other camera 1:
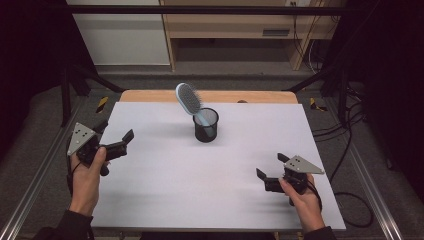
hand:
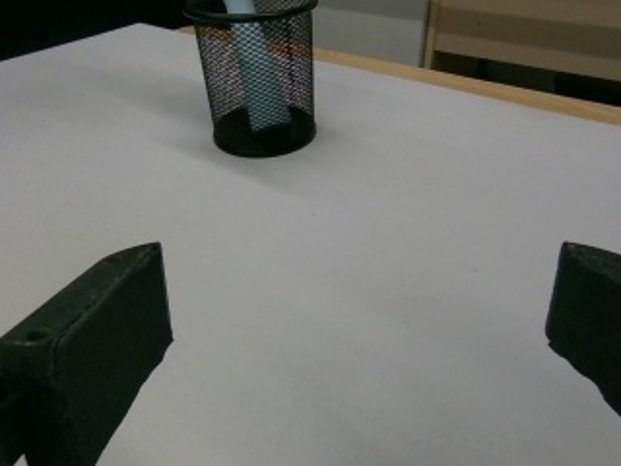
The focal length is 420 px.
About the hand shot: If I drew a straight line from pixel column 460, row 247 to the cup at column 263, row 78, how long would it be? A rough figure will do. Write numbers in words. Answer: Seventeen centimetres.
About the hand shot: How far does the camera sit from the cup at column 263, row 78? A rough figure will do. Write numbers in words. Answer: Twenty-eight centimetres.
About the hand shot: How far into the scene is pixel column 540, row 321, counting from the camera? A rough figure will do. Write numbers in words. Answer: Nineteen centimetres.
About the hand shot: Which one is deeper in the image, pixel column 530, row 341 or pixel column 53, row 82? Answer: Pixel column 53, row 82.
